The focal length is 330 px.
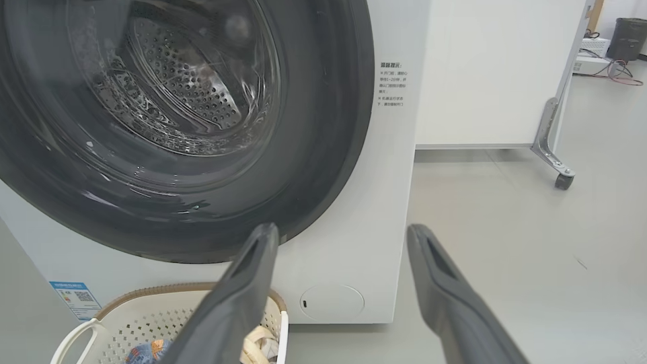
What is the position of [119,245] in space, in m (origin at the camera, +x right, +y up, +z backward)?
(-0.266, -0.083, -0.422)

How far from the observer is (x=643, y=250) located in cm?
72.0

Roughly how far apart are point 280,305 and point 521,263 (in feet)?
1.850

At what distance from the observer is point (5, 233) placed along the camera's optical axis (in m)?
0.852

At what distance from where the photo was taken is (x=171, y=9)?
372 millimetres

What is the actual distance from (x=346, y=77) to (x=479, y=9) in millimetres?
775

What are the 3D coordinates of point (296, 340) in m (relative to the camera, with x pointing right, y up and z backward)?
(-0.050, -0.284, -0.558)

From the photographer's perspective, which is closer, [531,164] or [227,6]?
[227,6]

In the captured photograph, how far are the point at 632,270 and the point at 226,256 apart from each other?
84.7 centimetres

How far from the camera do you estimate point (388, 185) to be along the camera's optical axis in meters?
0.414

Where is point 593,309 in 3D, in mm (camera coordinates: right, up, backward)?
(525, -243, -586)

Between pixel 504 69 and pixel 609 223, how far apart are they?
1.657 ft

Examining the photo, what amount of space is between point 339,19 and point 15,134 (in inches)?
14.93

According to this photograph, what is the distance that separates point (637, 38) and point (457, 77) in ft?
8.081

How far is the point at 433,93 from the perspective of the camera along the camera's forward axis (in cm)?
99.9

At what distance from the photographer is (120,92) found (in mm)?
413

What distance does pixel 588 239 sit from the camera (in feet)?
2.503

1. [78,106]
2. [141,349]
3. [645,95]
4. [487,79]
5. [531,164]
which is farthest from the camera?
[645,95]

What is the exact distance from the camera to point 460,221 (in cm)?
84.7

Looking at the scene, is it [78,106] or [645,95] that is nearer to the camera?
[78,106]

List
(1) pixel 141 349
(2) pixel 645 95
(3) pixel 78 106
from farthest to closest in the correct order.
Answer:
(2) pixel 645 95
(1) pixel 141 349
(3) pixel 78 106

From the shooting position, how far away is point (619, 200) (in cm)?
90.3

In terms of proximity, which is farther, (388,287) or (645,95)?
(645,95)
